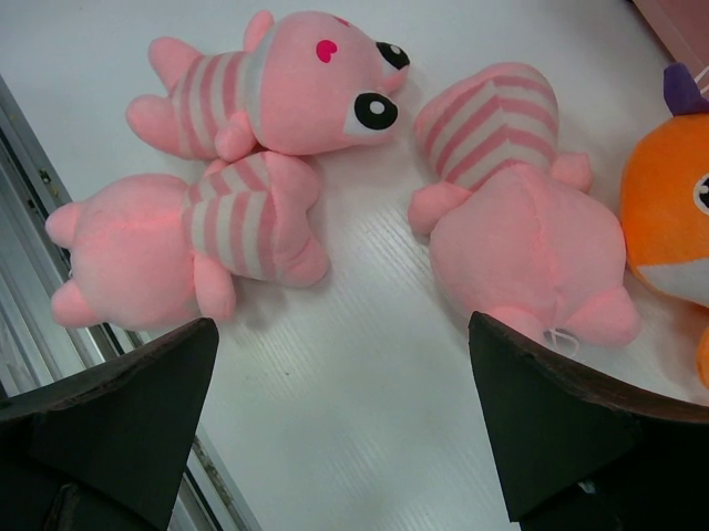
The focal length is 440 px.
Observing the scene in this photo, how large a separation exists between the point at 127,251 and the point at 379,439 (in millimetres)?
212

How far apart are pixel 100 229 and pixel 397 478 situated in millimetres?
261

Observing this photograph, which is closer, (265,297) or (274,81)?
(274,81)

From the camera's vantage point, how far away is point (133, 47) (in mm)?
418

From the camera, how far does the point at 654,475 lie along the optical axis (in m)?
0.057

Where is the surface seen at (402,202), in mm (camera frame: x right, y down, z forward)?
(35, -51, 337)

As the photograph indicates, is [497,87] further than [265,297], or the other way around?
[265,297]

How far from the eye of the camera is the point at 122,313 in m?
0.291

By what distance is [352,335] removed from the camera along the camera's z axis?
0.324 m

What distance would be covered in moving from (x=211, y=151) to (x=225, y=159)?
0.033 meters

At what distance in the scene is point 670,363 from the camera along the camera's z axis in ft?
0.925

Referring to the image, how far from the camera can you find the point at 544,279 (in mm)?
235

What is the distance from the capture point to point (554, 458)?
85 millimetres

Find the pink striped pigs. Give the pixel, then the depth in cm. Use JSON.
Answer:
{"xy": [278, 90], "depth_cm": 28.1}

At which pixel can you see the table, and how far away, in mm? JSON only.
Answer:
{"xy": [366, 366], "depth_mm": 318}

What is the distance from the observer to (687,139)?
0.742 feet

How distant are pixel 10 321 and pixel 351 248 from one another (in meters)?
0.311

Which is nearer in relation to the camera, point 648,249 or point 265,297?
point 648,249

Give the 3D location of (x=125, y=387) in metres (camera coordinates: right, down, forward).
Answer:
(-0.048, 0.025, 0.091)

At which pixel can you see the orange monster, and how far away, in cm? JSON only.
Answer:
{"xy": [670, 221], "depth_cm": 23.0}
